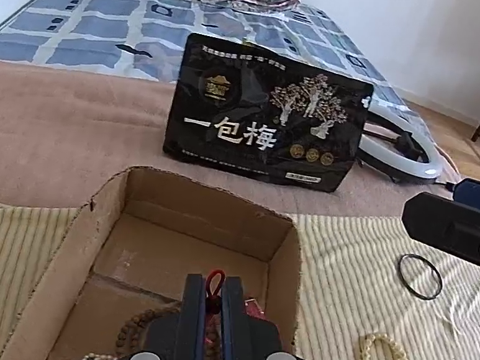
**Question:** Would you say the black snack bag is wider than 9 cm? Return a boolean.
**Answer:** true

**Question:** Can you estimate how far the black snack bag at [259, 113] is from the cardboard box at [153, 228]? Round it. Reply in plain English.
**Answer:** The actual distance between the cardboard box at [153, 228] and the black snack bag at [259, 113] is close to 19 cm.

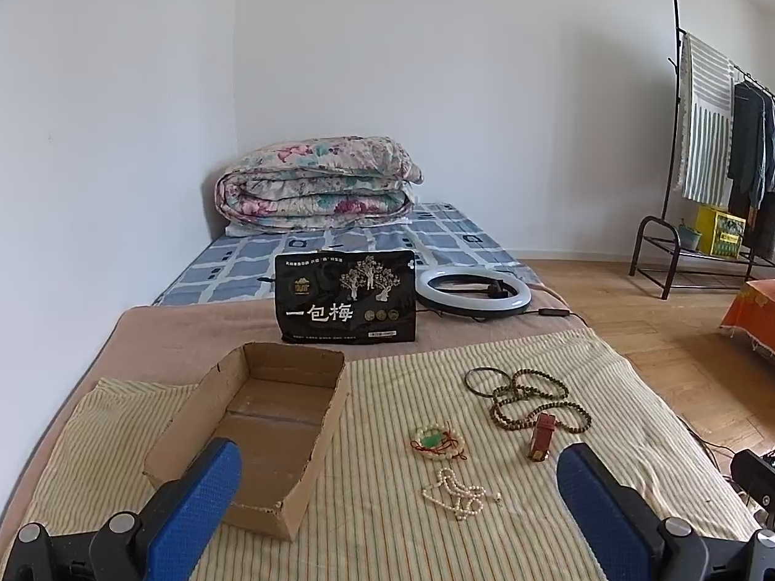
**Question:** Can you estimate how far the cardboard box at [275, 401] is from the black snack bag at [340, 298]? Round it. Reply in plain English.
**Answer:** The actual distance between the black snack bag at [340, 298] and the cardboard box at [275, 401] is close to 21 cm.

